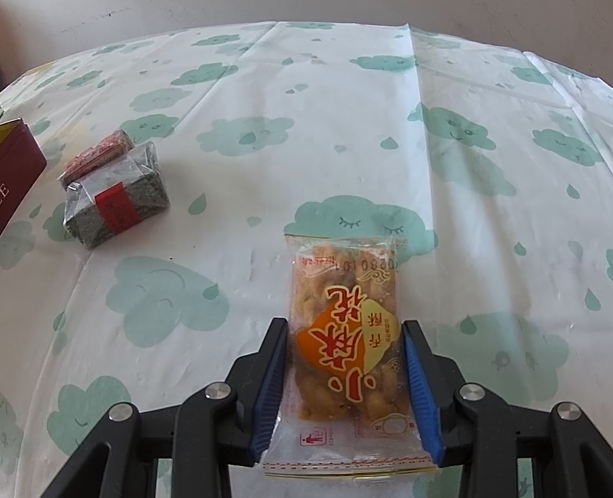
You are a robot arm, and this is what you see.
Measured in 3D, the distance from the spot at (306, 165) to the spot at (259, 416) is 14.9 centimetres.
In the depth comparison of the spot at (388, 191) and the spot at (569, 126), the closer one is the spot at (388, 191).
From the lens, the spot at (248, 67) is about 28.6 centimetres away.
The spot at (306, 165) lies at roughly 19.1 centimetres from the camera.
The spot at (357, 450) and the spot at (381, 147) are 16.9 centimetres apart.
The 3D distance between the spot at (388, 191) and the spot at (569, 126) comes to 21.0 centimetres.
Comparing the spot at (381, 147) with the spot at (357, 450), the nearer to the camera is the spot at (357, 450).
